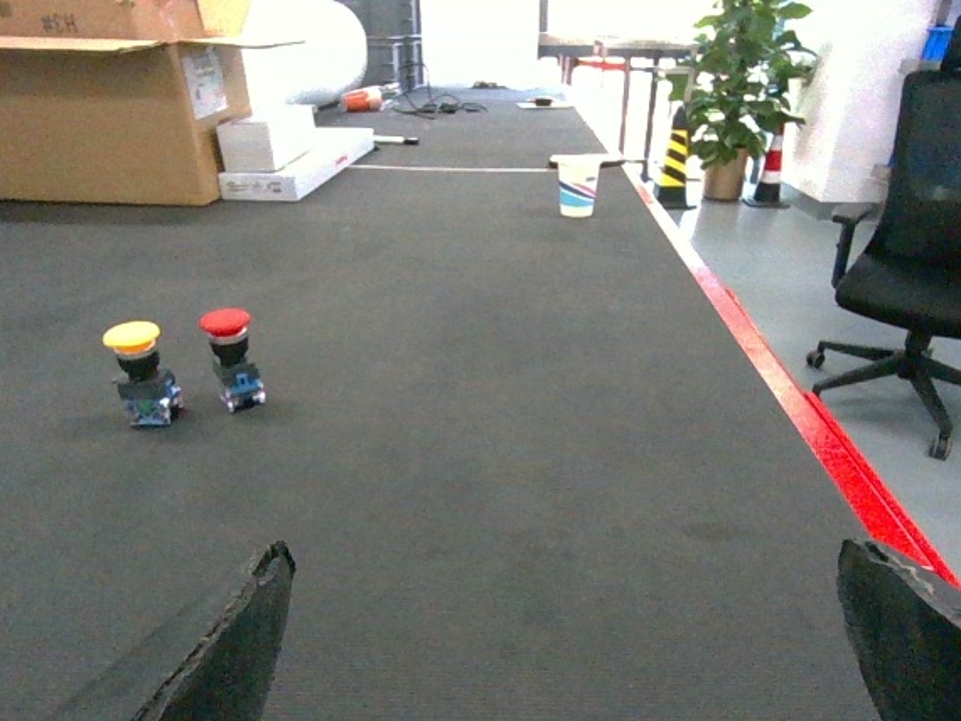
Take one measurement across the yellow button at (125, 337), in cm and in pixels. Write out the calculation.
Real span ≈ 3.8 cm
Edges: (103, 337), (157, 337)
Span in the image = 157 − 103 = 54 px
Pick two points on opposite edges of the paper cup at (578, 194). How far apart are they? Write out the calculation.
Real span ≈ 9.1 cm
Edges: (578, 157), (578, 216)
Span in the image = 216 − 157 = 59 px
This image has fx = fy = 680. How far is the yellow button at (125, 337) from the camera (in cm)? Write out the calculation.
Depth = focal length × real span / span in the image = 680 × 3.8 / 54 = 47.9 cm
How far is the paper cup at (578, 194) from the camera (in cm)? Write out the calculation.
Depth = focal length × real span / span in the image = 680 × 9.1 / 59 = 104.9 cm
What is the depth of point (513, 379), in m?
0.621
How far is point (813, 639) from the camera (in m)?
0.364
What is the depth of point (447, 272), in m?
0.877
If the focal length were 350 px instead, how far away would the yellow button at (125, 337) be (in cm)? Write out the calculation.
Depth = focal length × real span / span in the image = 350 × 3.8 / 54 = 24.6 cm
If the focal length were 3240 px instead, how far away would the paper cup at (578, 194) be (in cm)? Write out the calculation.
Depth = focal length × real span / span in the image = 3240 × 9.1 / 59 = 499.7 cm
